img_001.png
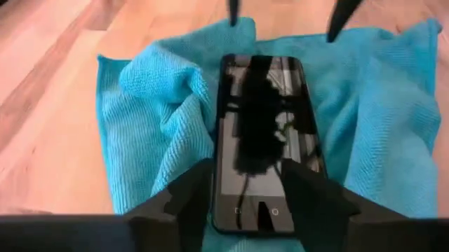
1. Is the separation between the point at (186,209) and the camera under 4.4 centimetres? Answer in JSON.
{"answer": false}
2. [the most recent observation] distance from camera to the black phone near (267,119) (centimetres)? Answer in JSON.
{"answer_cm": 16.8}
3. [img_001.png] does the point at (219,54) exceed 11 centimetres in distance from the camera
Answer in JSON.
{"answer": true}
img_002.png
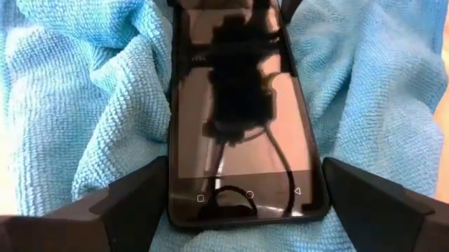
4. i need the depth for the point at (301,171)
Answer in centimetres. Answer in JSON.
{"answer_cm": 10.3}
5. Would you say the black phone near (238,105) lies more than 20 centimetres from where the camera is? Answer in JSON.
{"answer": false}
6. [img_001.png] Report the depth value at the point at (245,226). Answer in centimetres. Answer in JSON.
{"answer_cm": 13.2}
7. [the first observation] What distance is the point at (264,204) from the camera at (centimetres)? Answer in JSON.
{"answer_cm": 13.8}
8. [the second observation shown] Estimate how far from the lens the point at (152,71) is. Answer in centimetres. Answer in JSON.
{"answer_cm": 10.3}
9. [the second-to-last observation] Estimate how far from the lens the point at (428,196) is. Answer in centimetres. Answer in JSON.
{"answer_cm": 12.2}
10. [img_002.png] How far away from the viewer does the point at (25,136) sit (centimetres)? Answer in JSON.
{"answer_cm": 9.9}
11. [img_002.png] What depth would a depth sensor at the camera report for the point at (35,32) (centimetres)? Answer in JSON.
{"answer_cm": 12.0}
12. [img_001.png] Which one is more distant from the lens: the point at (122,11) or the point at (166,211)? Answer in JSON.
{"answer": "point at (122,11)"}
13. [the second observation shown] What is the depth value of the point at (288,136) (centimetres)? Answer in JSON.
{"answer_cm": 11.0}
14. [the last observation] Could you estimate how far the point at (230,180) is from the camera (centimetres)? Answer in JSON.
{"answer_cm": 10.1}
